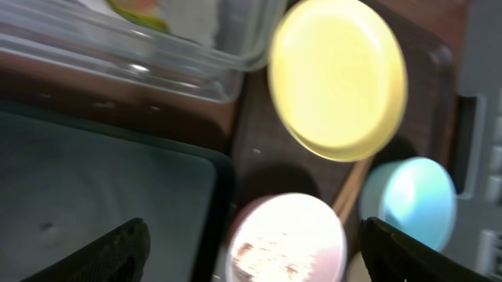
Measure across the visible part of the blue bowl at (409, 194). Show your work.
Actual size ≈ 11.7 cm
Edges: (368, 176), (455, 214)
Apparent size = √((455 - 368)² + (214 - 176)²) = 95 px
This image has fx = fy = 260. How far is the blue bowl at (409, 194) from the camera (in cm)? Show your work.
Distance from the camera = focal length · actual size / apparent size = 260 · 11.7 / 95 = 32.0 cm
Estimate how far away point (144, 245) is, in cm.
9.2
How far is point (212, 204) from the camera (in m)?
0.246
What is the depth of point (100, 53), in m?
0.214
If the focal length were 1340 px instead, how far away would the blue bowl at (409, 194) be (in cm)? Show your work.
Distance from the camera = focal length · actual size / apparent size = 1340 · 11.7 / 95 = 165.0 cm
